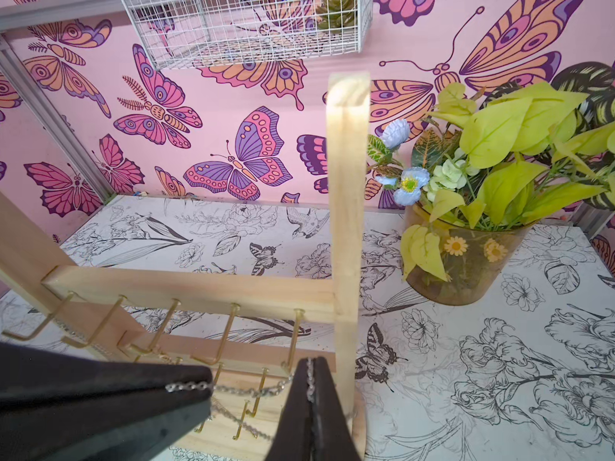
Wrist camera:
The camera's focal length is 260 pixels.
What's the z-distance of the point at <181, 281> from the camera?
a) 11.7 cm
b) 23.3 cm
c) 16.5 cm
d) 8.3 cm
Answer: c
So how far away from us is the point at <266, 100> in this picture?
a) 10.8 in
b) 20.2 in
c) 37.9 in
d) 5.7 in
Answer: b
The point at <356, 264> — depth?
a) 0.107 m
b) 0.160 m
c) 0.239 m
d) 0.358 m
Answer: a
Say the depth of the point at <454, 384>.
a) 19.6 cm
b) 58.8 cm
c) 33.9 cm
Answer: c
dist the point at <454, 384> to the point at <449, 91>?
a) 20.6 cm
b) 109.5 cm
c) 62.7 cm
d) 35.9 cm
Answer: d
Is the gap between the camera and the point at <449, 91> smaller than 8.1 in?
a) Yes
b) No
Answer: b
